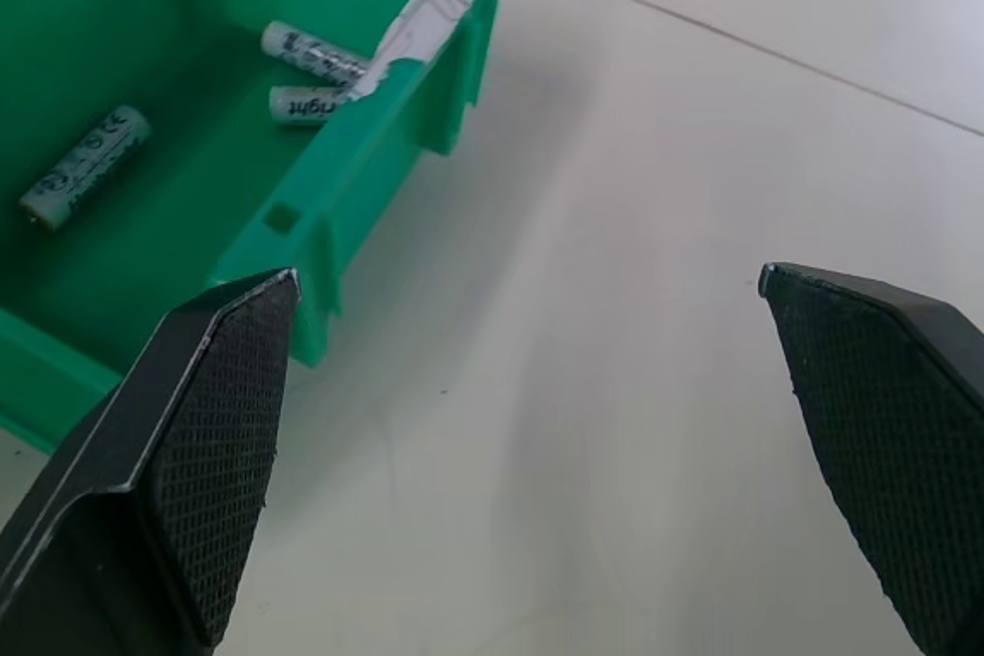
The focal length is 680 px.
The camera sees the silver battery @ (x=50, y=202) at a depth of 20.9 centimetres.
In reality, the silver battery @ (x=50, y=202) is 1.4 centimetres wide.
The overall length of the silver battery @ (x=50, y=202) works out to 5.0 centimetres.
